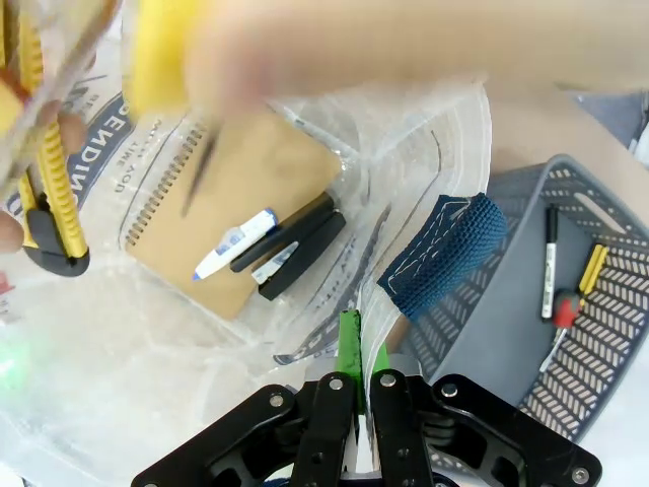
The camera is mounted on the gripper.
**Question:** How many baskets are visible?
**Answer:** There is one basket visible.

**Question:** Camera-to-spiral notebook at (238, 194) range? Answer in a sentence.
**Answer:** The camera depth at the spiral notebook at (238, 194) is 10 inches.

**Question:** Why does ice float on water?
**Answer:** Ice floats because it is less dense than liquid water.

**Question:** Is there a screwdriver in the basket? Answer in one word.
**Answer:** Yes

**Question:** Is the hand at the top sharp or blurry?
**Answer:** The hand at the top is blurry from motion.

